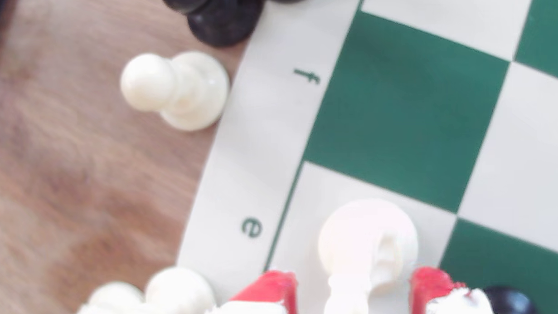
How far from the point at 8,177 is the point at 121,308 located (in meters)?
0.057

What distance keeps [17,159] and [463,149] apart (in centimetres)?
12.4

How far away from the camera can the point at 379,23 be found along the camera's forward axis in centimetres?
12.2

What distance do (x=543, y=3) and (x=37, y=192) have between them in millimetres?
142

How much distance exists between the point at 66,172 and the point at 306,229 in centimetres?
6.9

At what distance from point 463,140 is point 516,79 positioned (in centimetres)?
1.9

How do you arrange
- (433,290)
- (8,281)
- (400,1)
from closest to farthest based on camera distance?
(433,290) → (400,1) → (8,281)

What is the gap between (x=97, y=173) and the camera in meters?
0.140

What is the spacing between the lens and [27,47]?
0.147m

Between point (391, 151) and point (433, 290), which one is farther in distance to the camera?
point (391, 151)

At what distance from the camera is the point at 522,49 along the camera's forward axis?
11.4 cm

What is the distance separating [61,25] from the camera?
0.143 meters

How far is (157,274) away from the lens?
0.433 feet

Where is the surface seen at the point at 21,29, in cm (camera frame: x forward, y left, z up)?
(14.8, 8.2, 3.9)

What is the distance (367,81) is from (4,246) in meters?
0.120

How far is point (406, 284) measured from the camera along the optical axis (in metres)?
0.121

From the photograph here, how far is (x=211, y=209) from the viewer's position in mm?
132

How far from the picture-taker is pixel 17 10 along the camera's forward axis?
148mm

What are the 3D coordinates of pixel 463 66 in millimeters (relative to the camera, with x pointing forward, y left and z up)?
(118, -40, 20)

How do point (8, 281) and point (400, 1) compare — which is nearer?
point (400, 1)

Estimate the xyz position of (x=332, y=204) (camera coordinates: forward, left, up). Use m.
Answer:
(0.125, -0.012, -0.011)

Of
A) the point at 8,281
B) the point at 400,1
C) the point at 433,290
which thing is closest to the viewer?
the point at 433,290

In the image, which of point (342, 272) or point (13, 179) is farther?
point (13, 179)
